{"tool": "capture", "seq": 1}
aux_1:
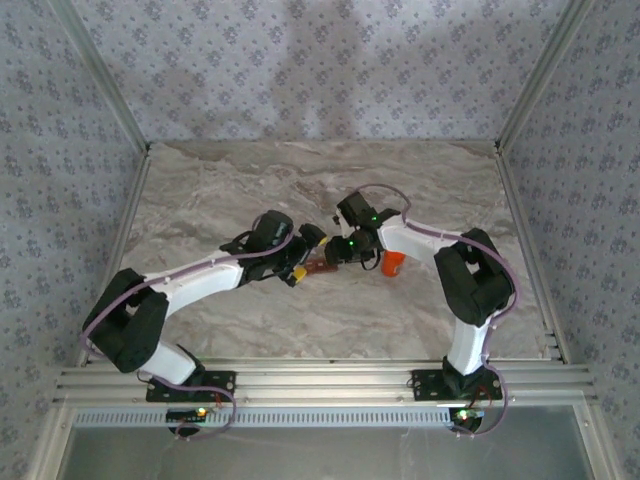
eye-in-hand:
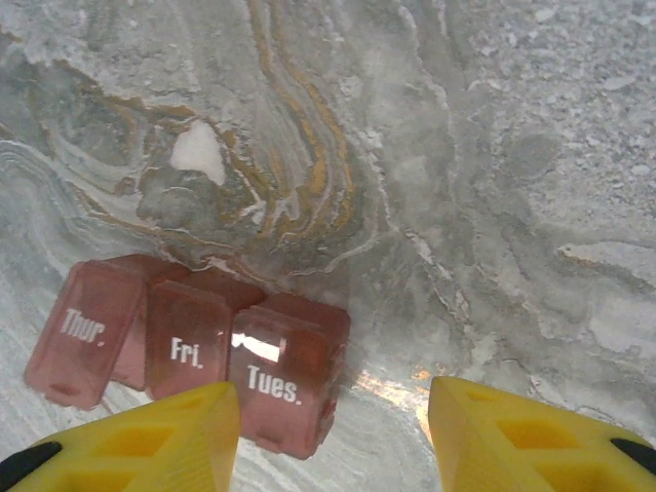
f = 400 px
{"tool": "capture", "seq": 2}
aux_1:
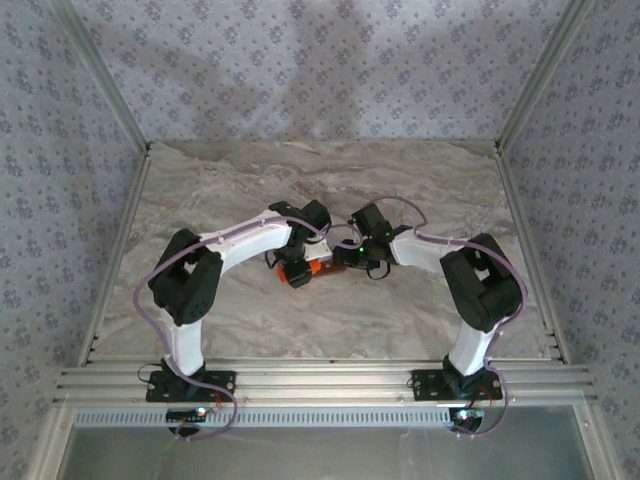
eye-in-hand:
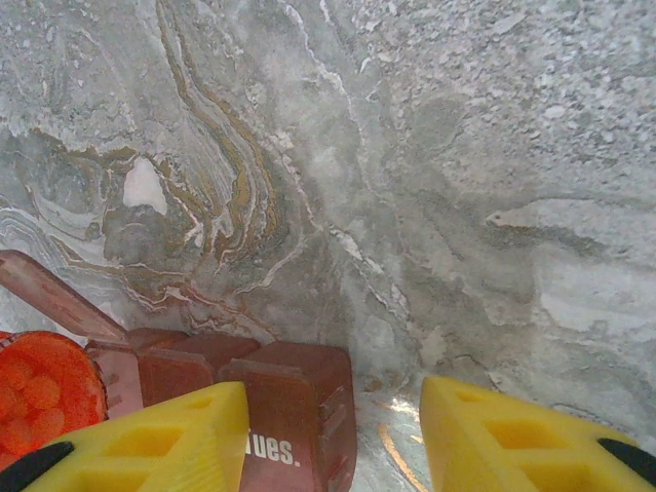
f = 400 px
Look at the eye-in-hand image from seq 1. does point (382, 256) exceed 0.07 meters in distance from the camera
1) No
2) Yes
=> 2
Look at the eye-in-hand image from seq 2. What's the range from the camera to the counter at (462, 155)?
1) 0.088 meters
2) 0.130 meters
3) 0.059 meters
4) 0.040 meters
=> 1
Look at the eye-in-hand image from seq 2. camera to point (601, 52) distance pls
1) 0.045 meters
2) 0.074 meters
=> 2
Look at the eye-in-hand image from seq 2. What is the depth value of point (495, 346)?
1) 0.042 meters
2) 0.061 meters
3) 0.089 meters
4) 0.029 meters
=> 3
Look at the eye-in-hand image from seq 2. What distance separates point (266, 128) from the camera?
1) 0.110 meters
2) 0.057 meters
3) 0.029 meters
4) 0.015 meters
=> 1
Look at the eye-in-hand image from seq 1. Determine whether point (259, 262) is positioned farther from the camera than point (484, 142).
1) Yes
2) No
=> 1
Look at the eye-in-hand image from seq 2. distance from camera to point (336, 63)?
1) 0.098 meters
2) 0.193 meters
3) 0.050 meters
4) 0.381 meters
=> 1
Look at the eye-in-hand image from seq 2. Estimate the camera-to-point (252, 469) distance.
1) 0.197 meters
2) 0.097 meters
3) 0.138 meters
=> 2
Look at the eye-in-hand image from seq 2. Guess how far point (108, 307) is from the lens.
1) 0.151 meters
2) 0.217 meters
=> 1
